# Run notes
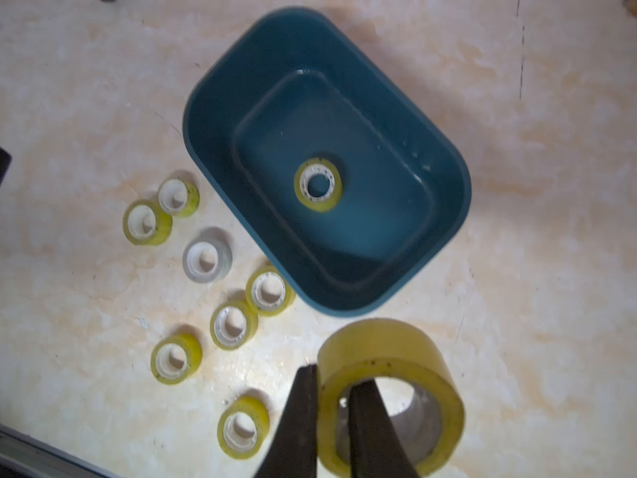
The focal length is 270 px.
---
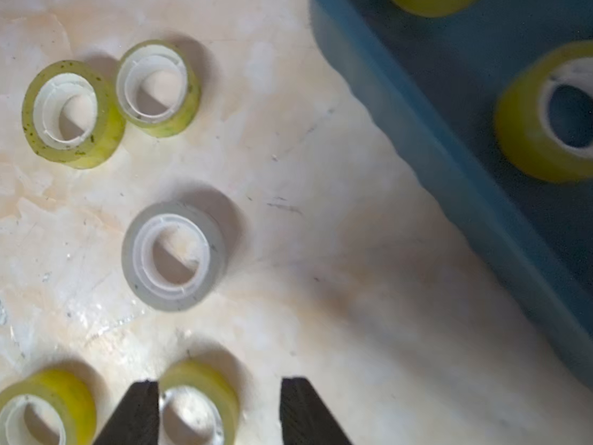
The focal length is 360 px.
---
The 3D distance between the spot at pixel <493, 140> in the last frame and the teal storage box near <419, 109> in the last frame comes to 8.3 centimetres.
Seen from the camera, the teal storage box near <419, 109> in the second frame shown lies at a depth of 11.2 centimetres.
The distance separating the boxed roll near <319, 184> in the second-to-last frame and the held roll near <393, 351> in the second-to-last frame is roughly 23.0 centimetres.
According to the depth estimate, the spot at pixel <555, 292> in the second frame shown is 11.5 centimetres from the camera.
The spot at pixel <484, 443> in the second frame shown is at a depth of 17.7 centimetres.
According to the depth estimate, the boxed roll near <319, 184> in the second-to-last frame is 29.1 centimetres from the camera.
